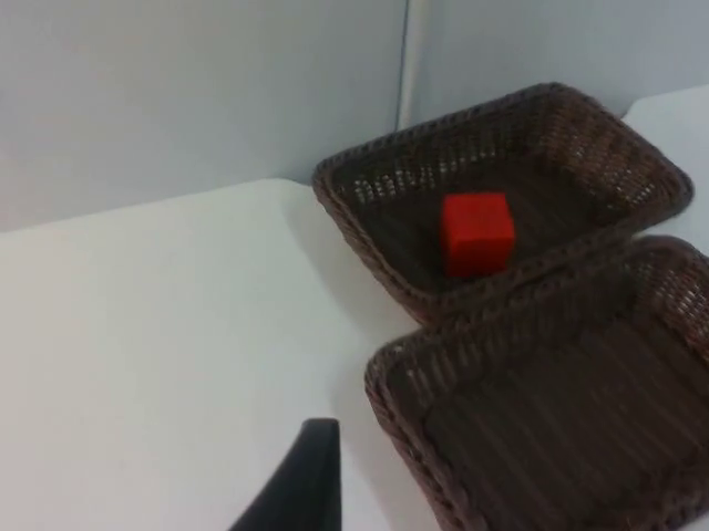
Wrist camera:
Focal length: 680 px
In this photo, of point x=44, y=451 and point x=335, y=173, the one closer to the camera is point x=44, y=451.
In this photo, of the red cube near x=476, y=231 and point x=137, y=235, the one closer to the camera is the red cube near x=476, y=231.
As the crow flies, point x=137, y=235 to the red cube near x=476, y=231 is 31 cm.
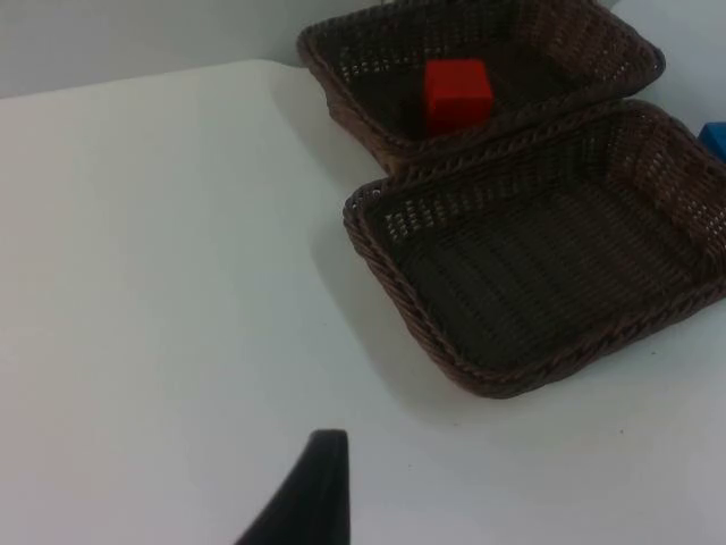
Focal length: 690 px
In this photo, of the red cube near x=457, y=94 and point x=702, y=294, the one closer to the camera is point x=702, y=294.
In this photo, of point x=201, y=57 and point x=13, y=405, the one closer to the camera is point x=13, y=405.
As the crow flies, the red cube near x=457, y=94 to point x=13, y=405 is 40 cm.
